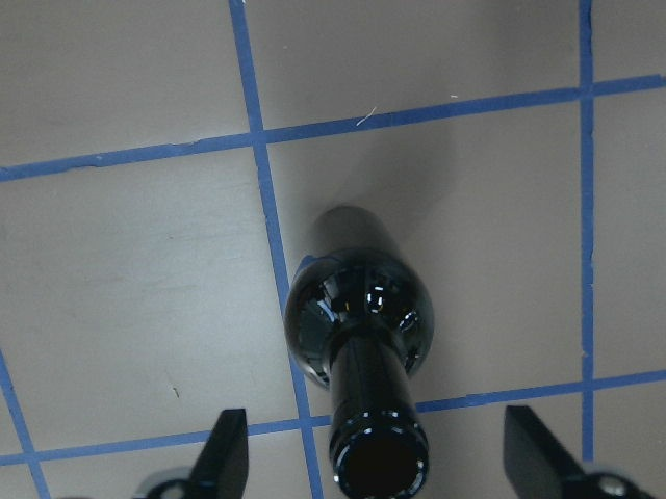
What's the depth to the spot at pixel x=240, y=326? I need it in millimetres. A rough figure will do.
=> 387 mm
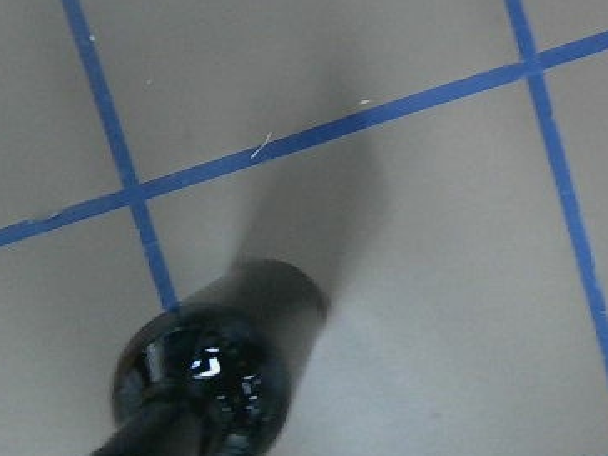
What's the depth to the spot at pixel x=456, y=19? I need it in millimetres. A rough figure will do.
=> 427 mm
